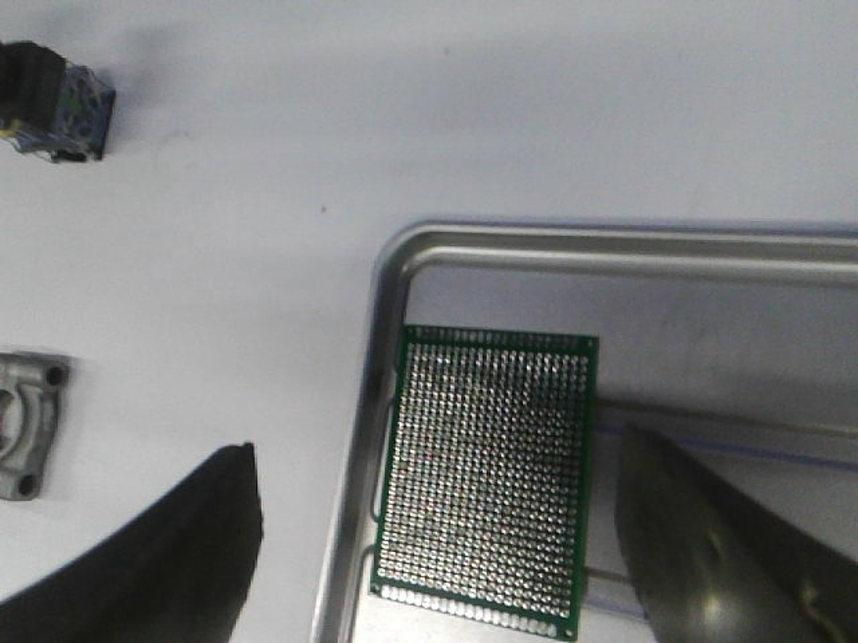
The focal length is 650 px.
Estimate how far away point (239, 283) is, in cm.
23.2
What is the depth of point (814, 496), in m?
0.154
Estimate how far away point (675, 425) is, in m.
0.168
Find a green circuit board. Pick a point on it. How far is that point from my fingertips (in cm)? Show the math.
Where the fingertips would meet: pixel (437, 485), depth ≈ 11.7 cm
Green circuit board: pixel (487, 469), depth ≈ 18.2 cm
Forward = object depth - fingertip depth = 18.2 - 11.7 = 6.5 cm
Right of the fingertips ≈ 1.4 cm
Down from the fingertips ≈ 1.3 cm
Total distance = √(forward² + right² + down²) = √(6.5² + 1.4² + 1.3²) = 6.8 cm
